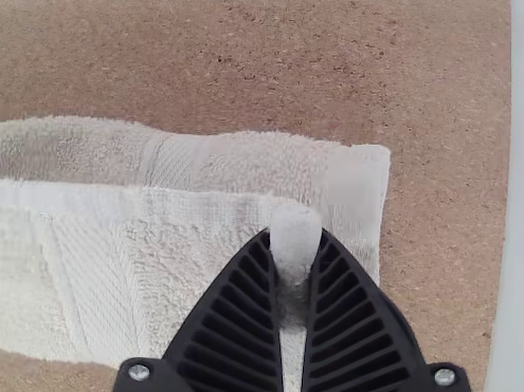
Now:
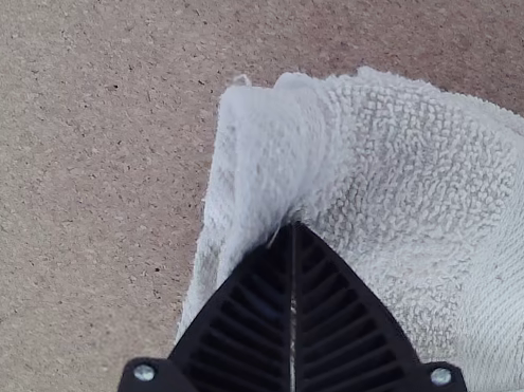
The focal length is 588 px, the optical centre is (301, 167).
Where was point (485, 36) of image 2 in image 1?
[26, 52]
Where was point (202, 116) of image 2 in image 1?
out of view
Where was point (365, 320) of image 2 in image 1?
on the gripper
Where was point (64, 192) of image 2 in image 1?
out of view
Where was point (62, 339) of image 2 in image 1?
out of view
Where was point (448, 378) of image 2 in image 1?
on the gripper
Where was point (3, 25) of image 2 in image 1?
out of view
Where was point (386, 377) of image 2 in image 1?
on the gripper
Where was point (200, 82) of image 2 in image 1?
out of view
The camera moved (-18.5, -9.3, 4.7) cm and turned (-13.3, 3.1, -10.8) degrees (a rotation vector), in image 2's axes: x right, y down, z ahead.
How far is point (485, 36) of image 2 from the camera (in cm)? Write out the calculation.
Match in image 1: (26, 52)
Lens distortion: too large to triangulate
Depth by eye ≈ 17.1 cm
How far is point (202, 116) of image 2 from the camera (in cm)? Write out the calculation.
Match in image 1: out of view, so can't triangulate
Depth by eye ≈ 16.1 cm
